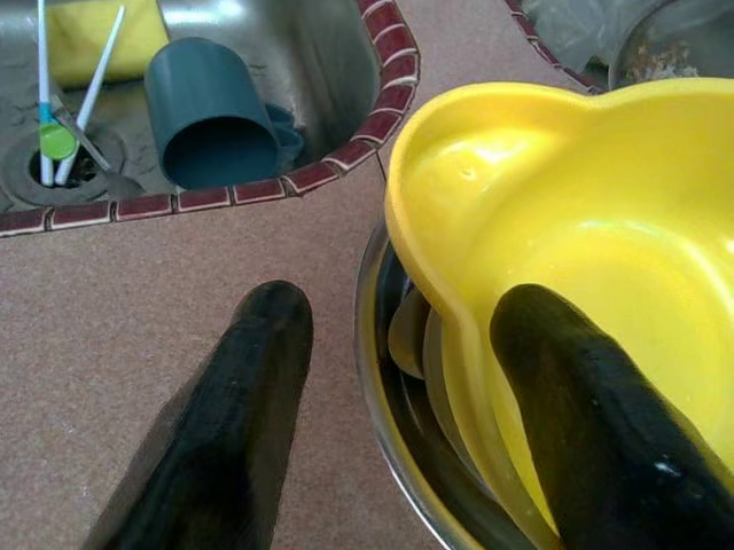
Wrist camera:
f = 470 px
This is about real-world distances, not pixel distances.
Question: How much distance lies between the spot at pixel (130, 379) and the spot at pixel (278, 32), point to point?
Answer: 35.2 centimetres

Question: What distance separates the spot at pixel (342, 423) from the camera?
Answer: 13.7 centimetres

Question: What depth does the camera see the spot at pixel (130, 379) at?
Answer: 13.6 centimetres

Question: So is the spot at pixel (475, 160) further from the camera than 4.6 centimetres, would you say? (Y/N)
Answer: Y

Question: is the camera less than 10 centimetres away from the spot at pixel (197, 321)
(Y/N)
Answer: N

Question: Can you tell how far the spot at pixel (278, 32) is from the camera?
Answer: 39.7 centimetres

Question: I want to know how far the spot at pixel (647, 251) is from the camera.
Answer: 13.4 centimetres

